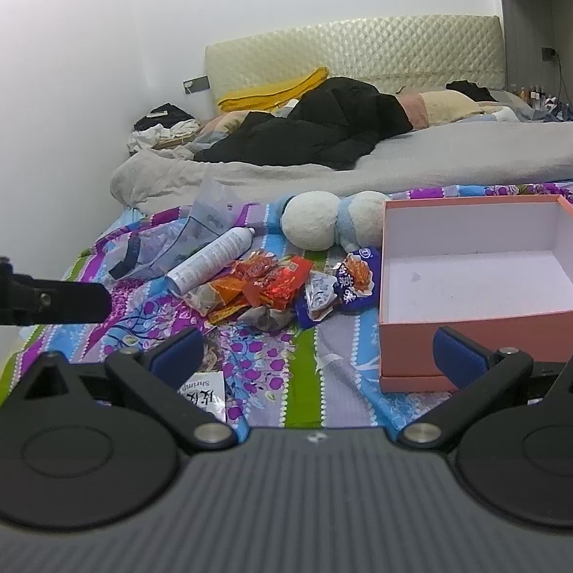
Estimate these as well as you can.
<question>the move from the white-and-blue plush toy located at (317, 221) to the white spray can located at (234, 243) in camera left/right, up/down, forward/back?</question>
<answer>Left: 17.1 centimeters, down: 4.0 centimeters, forward: 5.4 centimeters</answer>
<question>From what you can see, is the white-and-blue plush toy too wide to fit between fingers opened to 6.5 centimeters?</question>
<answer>Yes</answer>
